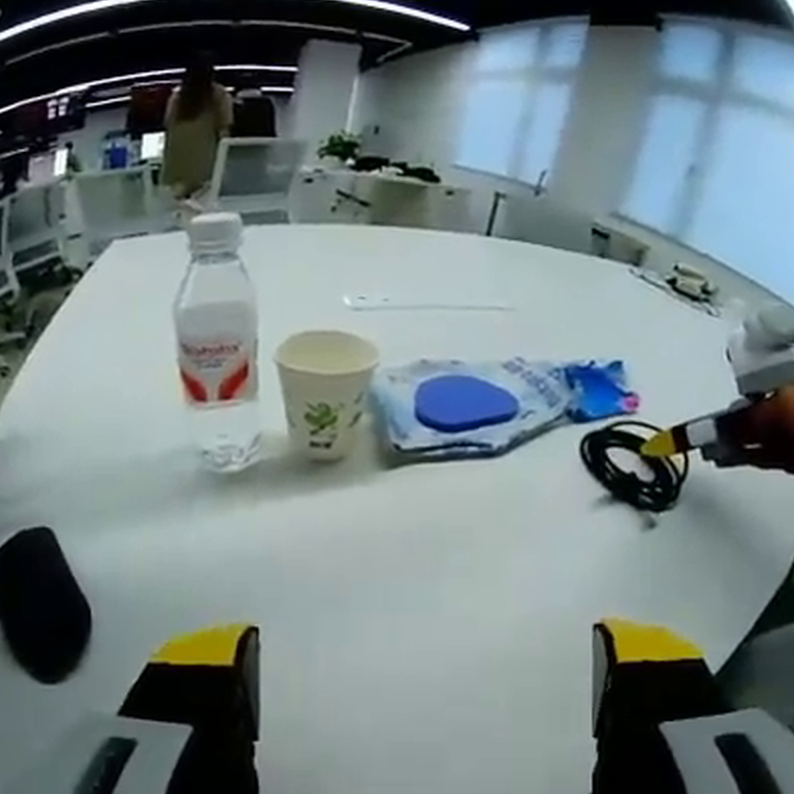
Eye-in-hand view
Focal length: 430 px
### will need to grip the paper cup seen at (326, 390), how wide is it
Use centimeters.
6 cm

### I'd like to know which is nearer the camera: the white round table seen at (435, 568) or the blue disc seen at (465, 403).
The white round table

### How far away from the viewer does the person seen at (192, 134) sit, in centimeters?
170 cm

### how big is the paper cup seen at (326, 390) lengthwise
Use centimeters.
10 cm

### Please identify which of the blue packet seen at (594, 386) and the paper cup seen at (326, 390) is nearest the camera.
The paper cup

